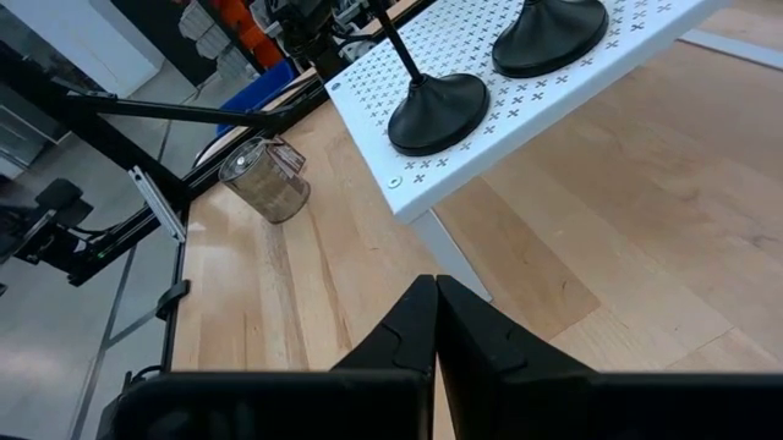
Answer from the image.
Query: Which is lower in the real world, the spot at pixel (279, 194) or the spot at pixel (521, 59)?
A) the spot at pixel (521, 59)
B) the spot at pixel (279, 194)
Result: B)
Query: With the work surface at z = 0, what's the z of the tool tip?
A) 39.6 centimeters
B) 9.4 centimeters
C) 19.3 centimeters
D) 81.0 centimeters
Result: C)
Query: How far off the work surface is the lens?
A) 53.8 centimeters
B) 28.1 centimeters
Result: B)
